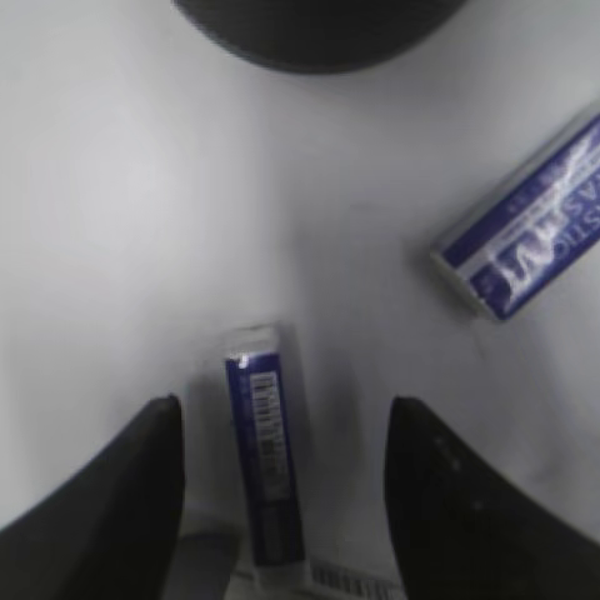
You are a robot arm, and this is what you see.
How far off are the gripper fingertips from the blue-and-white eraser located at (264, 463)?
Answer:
0.6 centimetres
